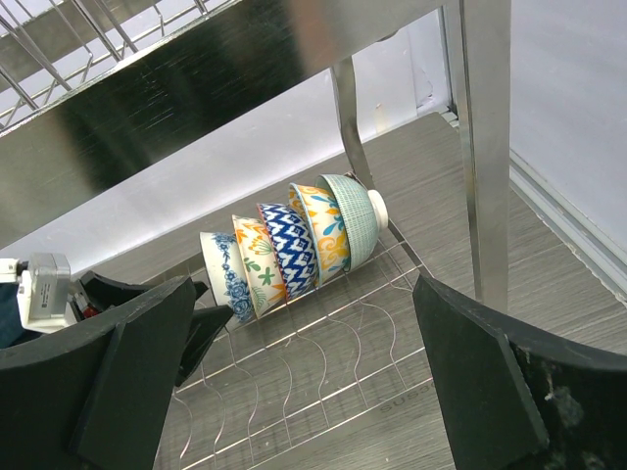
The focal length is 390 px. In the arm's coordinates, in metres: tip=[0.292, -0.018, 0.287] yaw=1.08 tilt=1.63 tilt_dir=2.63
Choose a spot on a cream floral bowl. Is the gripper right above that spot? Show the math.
Cream floral bowl: at (262, 271)
Going straight down, the gripper lands at: (420, 460)
Error right in the image ≈ -0.107 m
Error up in the image ≈ 0.152 m
Image right, in the arm's axes = (cos(yaw), sin(yaw)) = (cos(1.08), sin(1.08)) = (0.471, 0.882)
Image up, in the arm's axes = (-sin(yaw), cos(yaw)) = (-0.882, 0.471)
Move = error right × image right + error up × image up = -0.107 × (0.471, 0.882) + 0.152 × (-0.882, 0.471) = (-0.184, -0.023) m
Target = tip + move = (0.292, -0.018) + (-0.184, -0.023) = (0.108, -0.041) m
Distance to move = √((-0.184)² + (-0.023)²) = 0.185 m
Lined up (within 0.02 m)? 0.185 ≥ 0.02, so no
